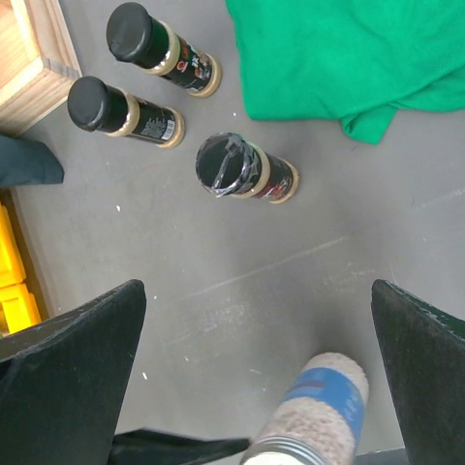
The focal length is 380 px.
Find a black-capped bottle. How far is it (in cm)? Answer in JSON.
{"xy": [143, 41], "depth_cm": 26.6}
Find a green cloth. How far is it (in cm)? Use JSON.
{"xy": [350, 62], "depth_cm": 29.5}
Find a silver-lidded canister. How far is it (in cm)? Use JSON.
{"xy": [313, 428], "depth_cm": 22.7}
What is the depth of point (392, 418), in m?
0.314
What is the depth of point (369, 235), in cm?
31.5
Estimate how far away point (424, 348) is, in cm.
9.8
